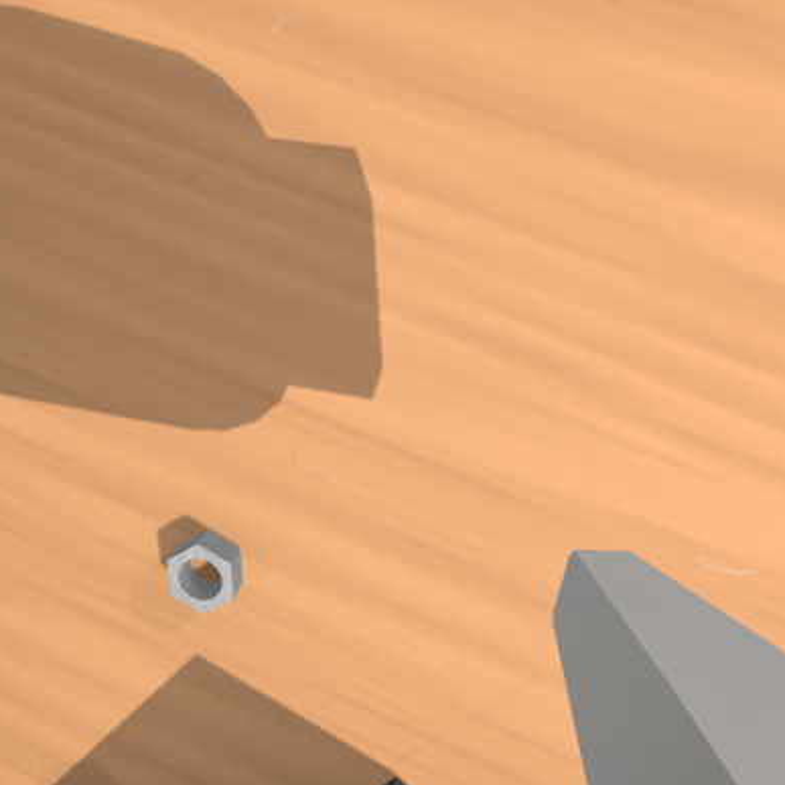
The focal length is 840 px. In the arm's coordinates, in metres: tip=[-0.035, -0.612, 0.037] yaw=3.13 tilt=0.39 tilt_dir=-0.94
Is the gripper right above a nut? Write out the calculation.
Nut: at (199, 587)
Going straight down, the gripper lands at: (296, 400)
Error right in the picture ≈ -0.018 m
Error up in the picture ≈ -0.039 m
Picture right, in the arm's axes = (cos(yaw), sin(yaw)) = (cos(3.13), sin(3.13)) = (-1.000, 0.012)
Picture up, in the arm's axes = (-sin(yaw), cos(yaw)) = (-0.012, -1.000)
Move = error right × picture right + error up × picture up = -0.018 × (-1.000, 0.012) + (-0.039) × (-0.012, -1.000) = (0.018, 0.039) m
Target = tip + move = (-0.035, -0.612) + (0.018, 0.039) = (-0.017, -0.573) m
Length of the move = √(0.018² + 0.039²) = 0.043 m
Lined up (within 0.02 m)? 0.043 ≥ 0.02, so no
